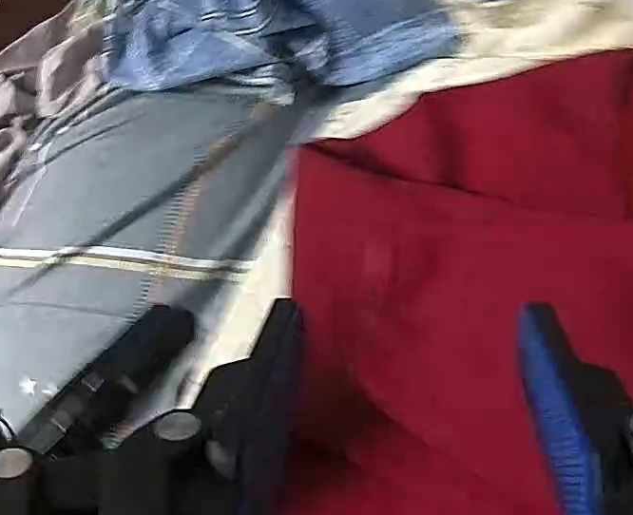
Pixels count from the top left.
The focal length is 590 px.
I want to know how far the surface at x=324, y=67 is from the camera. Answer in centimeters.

The depth is 45.2 centimeters.

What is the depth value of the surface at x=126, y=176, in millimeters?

Somewhere near 475 millimeters.

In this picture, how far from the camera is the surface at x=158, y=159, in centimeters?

Approximately 47.5 centimeters.

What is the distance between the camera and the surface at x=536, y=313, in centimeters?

Roughly 11.3 centimeters.

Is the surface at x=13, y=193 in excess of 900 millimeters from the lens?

no

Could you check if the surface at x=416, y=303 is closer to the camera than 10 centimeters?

no

